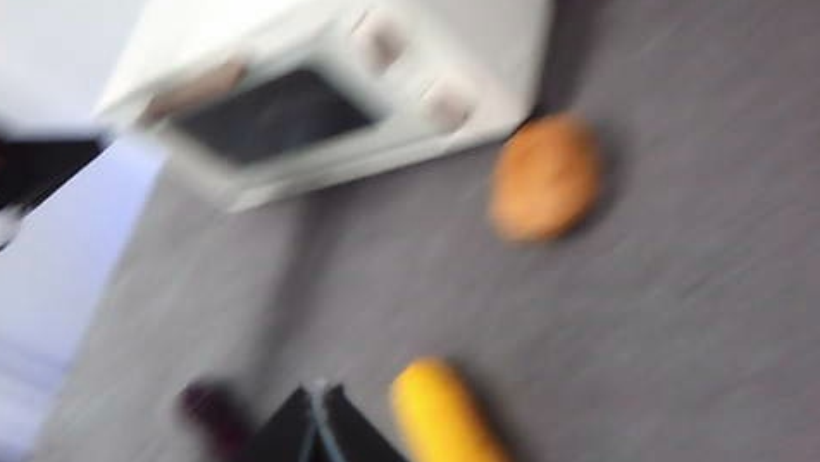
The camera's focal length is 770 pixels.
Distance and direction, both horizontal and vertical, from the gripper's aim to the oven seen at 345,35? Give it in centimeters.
right 1.6 cm, up 1.9 cm
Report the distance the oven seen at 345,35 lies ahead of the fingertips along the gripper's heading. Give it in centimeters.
44.3 cm
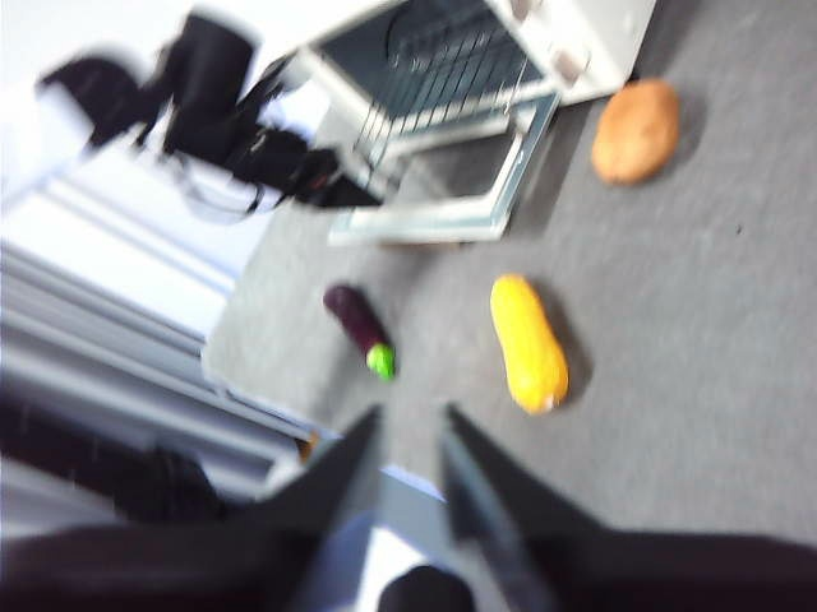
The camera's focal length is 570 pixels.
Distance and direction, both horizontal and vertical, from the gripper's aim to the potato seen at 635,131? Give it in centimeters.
right 17.3 cm, up 3.4 cm
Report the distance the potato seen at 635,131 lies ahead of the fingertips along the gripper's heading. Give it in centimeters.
36.2 cm
